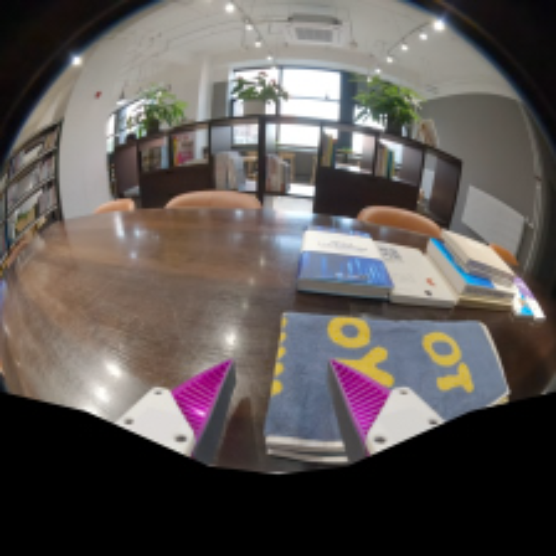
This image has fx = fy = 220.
1. Depth reading at the surface at (140, 177)?
145.5 cm
2. Guess how far the surface at (120, 140) is from the lens.
223.4 cm
3. Farther one, the surface at (438, 152) or the surface at (381, 371)?
the surface at (438, 152)
4. What's the z-distance of the surface at (326, 266) from the camera?
34.3 cm
